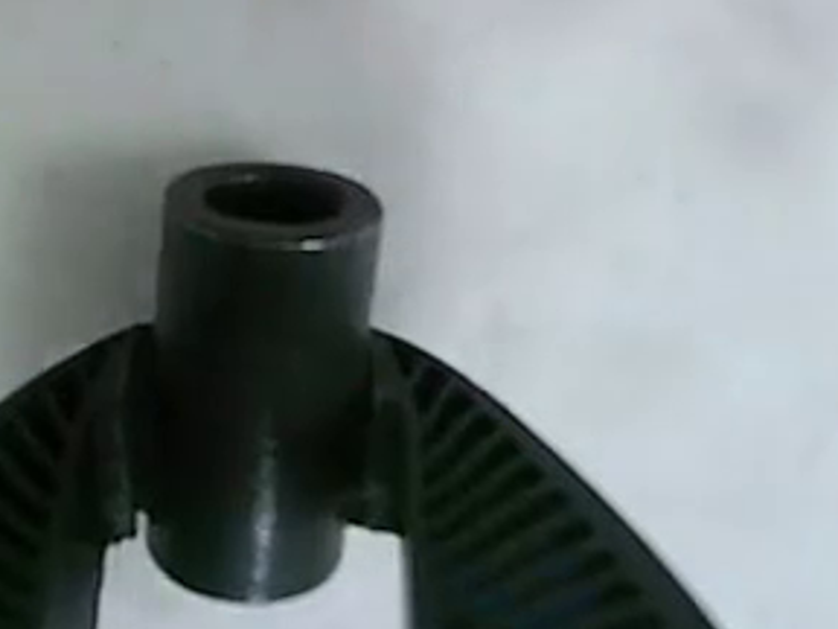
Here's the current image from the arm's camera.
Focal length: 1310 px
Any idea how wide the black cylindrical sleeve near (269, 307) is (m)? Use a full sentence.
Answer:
Side to side, the width of the black cylindrical sleeve near (269, 307) is about 0.019 m.
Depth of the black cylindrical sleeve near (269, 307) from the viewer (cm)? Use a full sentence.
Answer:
The black cylindrical sleeve near (269, 307) has a depth from the camera of 10.9 cm.
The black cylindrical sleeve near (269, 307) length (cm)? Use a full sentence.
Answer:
The actual length of the black cylindrical sleeve near (269, 307) is close to 3.9 cm.
